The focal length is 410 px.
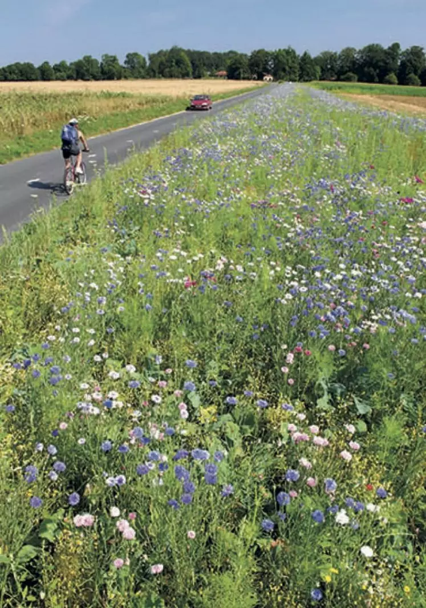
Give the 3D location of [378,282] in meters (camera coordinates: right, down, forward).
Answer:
(1.90, -0.24, 4.73)

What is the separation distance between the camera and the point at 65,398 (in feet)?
9.45

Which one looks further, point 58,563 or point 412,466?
point 412,466

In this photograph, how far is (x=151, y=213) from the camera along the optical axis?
287 inches

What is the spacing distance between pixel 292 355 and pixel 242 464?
3.66 feet

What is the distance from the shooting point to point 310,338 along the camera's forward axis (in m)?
3.69

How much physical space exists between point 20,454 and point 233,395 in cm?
171

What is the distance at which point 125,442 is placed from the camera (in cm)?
271

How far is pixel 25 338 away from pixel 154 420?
2.15 metres

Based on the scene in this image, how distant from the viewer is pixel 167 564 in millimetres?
2135

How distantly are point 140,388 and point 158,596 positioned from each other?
1748mm

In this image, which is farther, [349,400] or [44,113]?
[44,113]

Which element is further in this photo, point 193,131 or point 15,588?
point 193,131

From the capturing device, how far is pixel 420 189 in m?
9.42

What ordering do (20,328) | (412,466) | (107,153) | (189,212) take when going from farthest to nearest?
(107,153), (189,212), (20,328), (412,466)

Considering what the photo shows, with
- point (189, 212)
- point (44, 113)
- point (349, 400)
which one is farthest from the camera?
point (44, 113)

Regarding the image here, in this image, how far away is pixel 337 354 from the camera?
3.79m

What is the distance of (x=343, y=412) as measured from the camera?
3.33 meters

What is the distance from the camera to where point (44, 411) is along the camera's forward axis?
113 inches

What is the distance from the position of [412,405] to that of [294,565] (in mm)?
1775

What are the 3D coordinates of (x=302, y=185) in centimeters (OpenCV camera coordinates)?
(196, -260, 905)

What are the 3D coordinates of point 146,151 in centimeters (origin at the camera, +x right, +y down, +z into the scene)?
(-215, -496, 1345)

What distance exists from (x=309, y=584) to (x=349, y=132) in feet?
49.4
